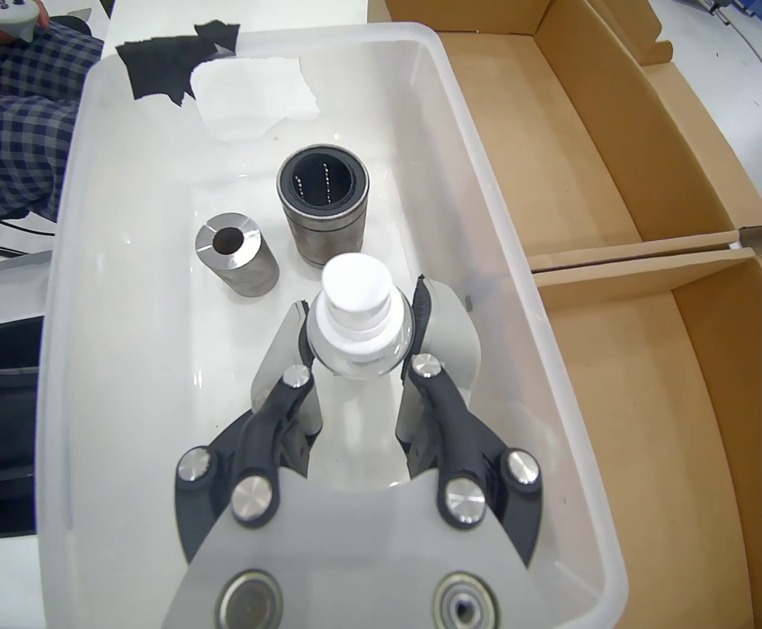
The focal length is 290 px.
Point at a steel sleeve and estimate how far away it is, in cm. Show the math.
Location: (236, 255)
Edge pixels: (219, 277), (260, 231)
Size in the image = sqrt((260 - 219)**2 + (277 - 231)**2) = 62 px
Physical size ~ 3.6 cm
Distance from the camera = focal length * physical size / size in the image = 290 * 3.6 / 62 = 16.8 cm
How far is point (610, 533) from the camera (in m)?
0.091
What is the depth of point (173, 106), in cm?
17.0
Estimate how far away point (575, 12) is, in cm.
25.7
